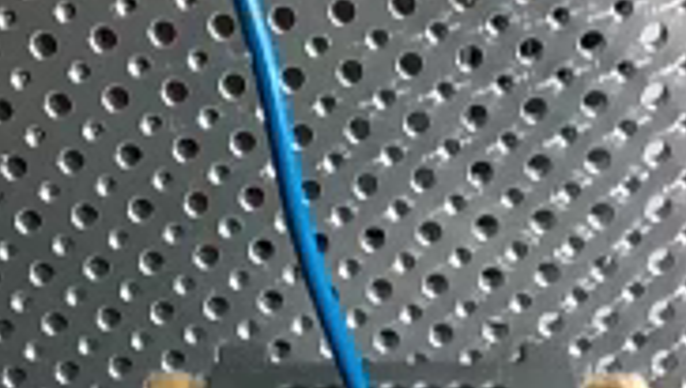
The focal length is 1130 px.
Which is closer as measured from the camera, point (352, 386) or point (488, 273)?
point (352, 386)

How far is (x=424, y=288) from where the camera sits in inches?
15.93

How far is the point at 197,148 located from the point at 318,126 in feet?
0.143

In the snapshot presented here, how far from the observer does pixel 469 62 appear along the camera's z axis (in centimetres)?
38.2

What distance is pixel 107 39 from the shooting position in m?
0.387

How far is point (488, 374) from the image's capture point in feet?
0.395

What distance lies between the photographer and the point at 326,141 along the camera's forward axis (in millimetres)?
389

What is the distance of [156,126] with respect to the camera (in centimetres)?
39.5

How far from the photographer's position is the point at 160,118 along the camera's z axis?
0.394m

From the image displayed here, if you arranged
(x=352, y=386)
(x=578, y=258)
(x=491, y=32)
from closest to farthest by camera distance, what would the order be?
(x=352, y=386) → (x=491, y=32) → (x=578, y=258)

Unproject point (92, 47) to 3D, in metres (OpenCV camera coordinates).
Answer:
(-0.083, -0.049, 0.383)

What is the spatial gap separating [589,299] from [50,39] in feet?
0.679

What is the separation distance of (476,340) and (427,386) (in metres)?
0.296

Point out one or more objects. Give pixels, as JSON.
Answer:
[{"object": "thin blue cable", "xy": [277, 148]}]

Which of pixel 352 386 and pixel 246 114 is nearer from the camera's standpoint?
pixel 352 386

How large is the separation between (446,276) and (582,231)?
5.0 centimetres

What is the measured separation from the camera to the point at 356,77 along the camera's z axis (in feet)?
1.266

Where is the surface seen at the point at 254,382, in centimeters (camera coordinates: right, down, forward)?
(-1.0, 2.0, 12.2)
